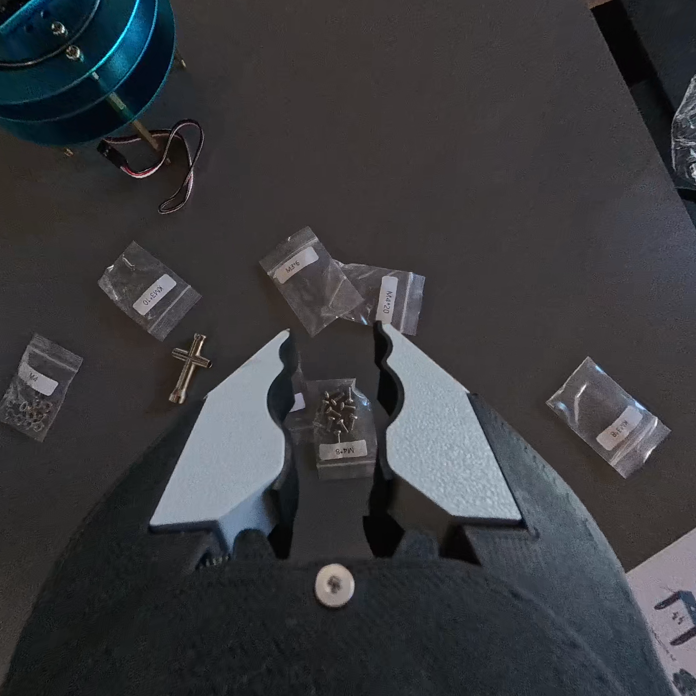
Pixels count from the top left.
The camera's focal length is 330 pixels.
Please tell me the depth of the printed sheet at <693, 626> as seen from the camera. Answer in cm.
19.0
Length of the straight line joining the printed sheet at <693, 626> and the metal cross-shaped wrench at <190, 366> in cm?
33.6
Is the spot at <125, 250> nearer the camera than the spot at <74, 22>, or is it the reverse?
spot at <74, 22>
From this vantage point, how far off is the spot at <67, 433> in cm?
21.0
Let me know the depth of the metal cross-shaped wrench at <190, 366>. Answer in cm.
20.6
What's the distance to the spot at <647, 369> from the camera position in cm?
20.7
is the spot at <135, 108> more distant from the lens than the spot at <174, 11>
No
